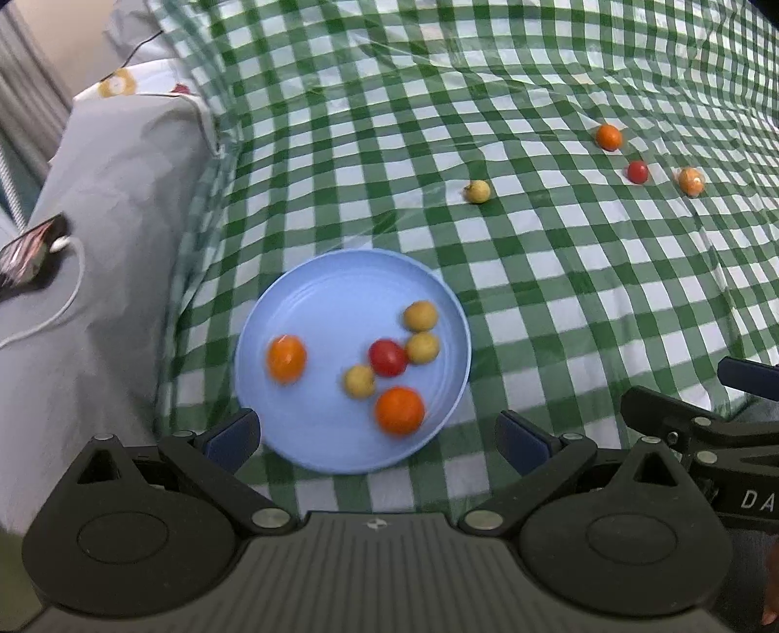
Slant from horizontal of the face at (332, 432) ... 5°
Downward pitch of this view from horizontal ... 63°
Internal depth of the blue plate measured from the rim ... 19 millimeters
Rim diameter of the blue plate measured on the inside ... 186 millimeters
